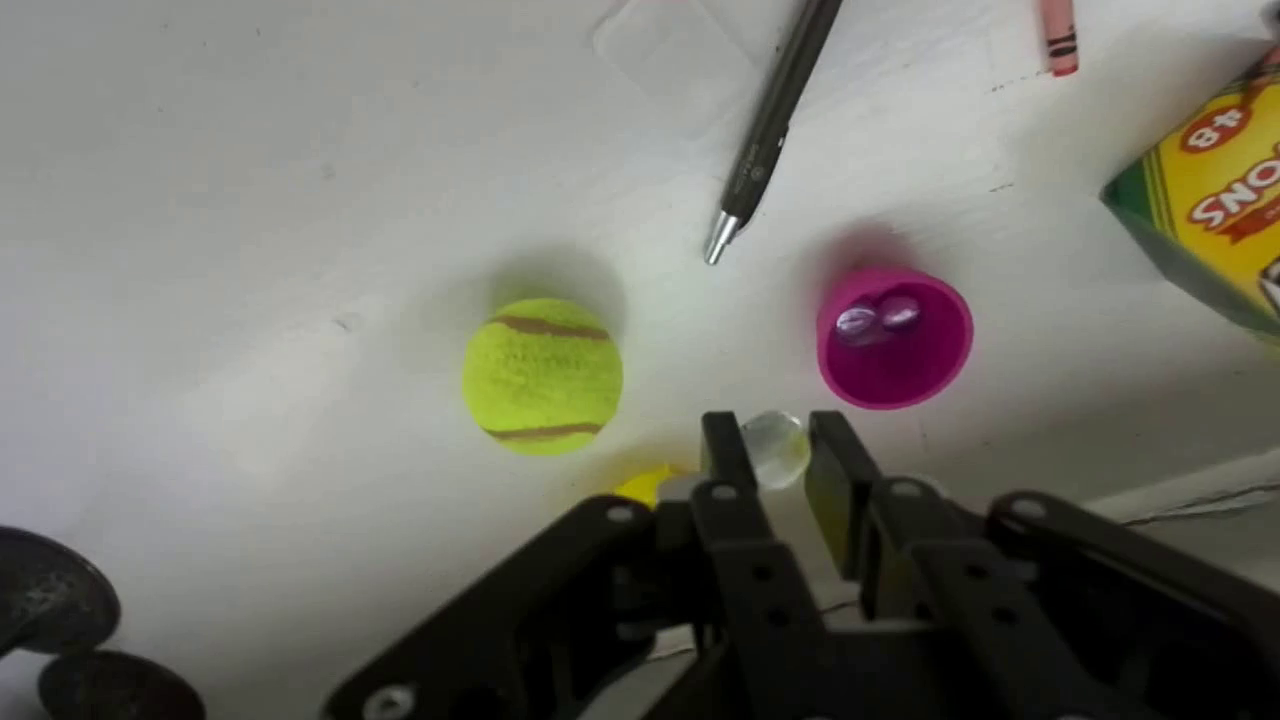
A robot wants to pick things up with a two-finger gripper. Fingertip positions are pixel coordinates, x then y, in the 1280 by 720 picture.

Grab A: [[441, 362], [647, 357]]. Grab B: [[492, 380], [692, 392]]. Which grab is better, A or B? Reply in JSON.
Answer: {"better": "A", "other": "finger_hits_object"}

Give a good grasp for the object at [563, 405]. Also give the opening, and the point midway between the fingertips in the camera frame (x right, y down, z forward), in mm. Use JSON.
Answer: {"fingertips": [[442, 341], [647, 390]], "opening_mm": 82, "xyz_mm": [-39, 0, 289]}

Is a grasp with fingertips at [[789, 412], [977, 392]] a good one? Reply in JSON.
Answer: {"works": false, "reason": "slips"}

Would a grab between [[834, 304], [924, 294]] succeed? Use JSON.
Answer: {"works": false, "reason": "too_narrow"}

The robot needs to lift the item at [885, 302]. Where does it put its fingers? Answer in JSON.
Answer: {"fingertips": [[791, 364], [969, 262]]}

